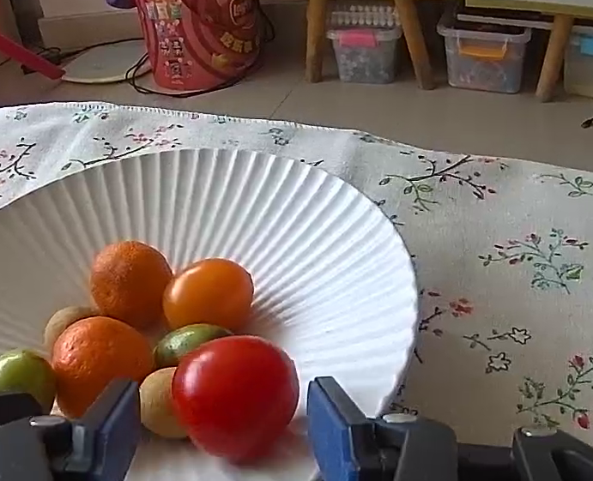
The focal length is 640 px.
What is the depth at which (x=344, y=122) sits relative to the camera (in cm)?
112.2

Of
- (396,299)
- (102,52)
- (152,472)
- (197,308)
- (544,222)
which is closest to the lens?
(152,472)

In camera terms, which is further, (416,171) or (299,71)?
(299,71)

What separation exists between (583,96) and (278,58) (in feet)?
2.09

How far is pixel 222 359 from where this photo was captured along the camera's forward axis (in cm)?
16.7

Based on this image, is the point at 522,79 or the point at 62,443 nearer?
the point at 62,443

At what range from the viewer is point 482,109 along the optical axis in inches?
43.36

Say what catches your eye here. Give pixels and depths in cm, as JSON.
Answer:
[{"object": "white ridged plate", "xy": [297, 212], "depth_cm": 28.0}, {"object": "red tomato", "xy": [233, 397], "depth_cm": 16.4}]

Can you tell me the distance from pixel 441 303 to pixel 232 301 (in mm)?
93

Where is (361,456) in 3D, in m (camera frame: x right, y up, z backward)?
(0.011, -0.034, -0.097)

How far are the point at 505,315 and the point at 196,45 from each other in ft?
3.58

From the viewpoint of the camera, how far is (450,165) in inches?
13.99

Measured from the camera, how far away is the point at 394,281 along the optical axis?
0.747ft

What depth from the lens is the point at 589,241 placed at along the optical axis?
0.988 feet

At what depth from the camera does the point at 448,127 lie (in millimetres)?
1070

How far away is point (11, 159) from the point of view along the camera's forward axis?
404 millimetres

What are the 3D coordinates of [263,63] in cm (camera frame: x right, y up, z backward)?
(-6.7, 37.7, -133.0)

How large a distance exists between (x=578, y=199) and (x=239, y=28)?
1.04 meters
